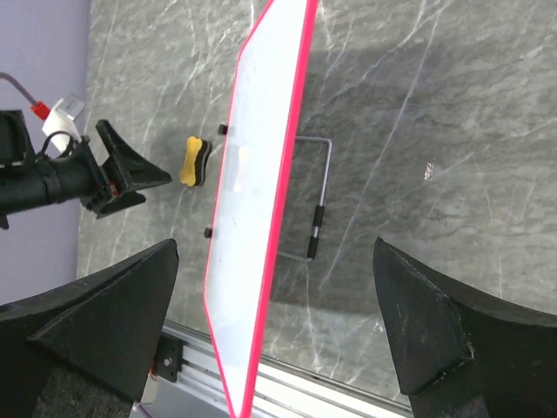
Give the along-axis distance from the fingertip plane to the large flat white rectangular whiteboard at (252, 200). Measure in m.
Looks like 0.10 m.
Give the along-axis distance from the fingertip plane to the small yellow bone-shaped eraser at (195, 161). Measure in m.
Looks like 0.30 m.
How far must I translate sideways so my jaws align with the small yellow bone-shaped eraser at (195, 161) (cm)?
13 cm left, more or less.
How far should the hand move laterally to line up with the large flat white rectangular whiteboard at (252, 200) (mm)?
22 mm left, roughly.
